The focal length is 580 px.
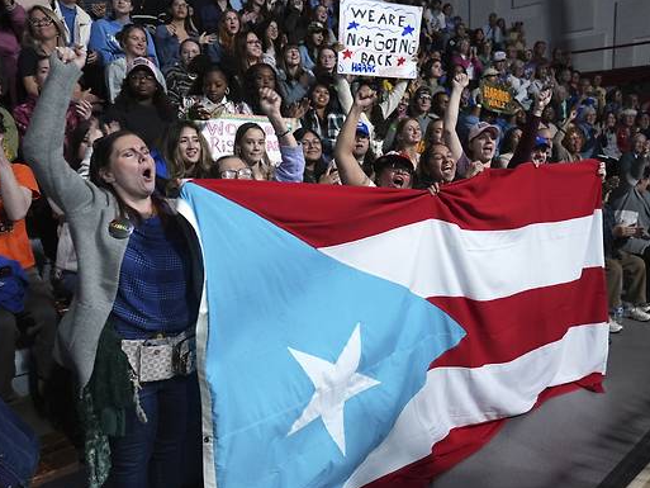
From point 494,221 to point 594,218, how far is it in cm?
100

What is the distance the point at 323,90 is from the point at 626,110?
7729 millimetres

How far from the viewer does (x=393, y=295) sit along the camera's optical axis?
2404 millimetres

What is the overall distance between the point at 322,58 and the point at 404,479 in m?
4.50

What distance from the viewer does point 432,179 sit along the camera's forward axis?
3233 mm

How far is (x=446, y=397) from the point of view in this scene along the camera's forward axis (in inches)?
105

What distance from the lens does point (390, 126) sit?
5.26 meters

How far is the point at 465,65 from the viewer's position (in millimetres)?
8892

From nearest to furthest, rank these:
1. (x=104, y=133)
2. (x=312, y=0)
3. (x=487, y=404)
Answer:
(x=487, y=404), (x=104, y=133), (x=312, y=0)

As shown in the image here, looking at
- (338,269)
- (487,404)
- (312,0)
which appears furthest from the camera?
(312,0)

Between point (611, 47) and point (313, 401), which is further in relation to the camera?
point (611, 47)

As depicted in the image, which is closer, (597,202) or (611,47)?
(597,202)

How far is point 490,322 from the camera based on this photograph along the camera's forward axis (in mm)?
2807

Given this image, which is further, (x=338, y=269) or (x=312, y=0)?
(x=312, y=0)

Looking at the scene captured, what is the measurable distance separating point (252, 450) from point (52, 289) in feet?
5.33

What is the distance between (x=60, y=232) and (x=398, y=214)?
1.56m

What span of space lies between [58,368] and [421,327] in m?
1.45

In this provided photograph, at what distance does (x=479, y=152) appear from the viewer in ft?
12.0

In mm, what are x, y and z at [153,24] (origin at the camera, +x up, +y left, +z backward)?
(2052, 1595, -5575)

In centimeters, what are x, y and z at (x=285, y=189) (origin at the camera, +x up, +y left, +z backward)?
(20, 14, -211)

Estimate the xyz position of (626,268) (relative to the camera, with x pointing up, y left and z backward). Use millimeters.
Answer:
(-210, -2641, -4928)

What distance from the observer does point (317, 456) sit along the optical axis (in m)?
2.08

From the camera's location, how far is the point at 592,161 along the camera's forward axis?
138 inches
